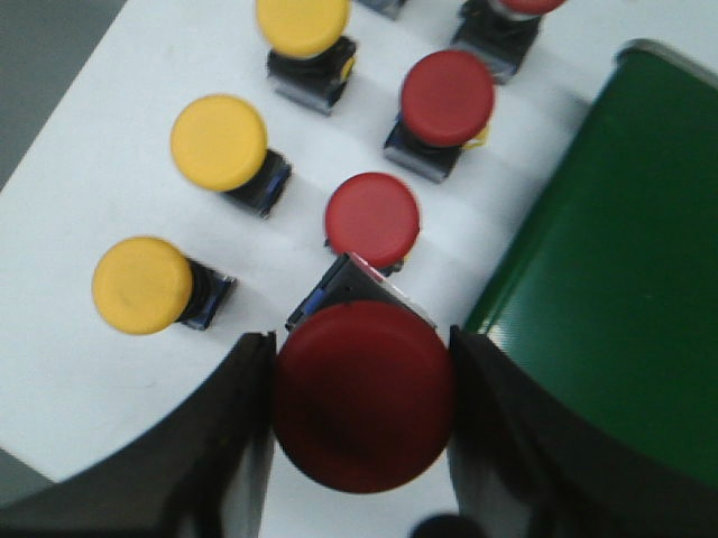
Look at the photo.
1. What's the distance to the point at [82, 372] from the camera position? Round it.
Roughly 28 cm from the viewpoint.
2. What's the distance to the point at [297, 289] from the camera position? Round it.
Roughly 29 cm from the viewpoint.
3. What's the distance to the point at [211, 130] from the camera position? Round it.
Roughly 22 cm from the viewpoint.
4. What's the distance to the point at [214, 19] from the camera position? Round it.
Roughly 30 cm from the viewpoint.
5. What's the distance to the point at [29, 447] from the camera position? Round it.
Roughly 28 cm from the viewpoint.
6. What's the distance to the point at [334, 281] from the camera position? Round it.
Roughly 16 cm from the viewpoint.
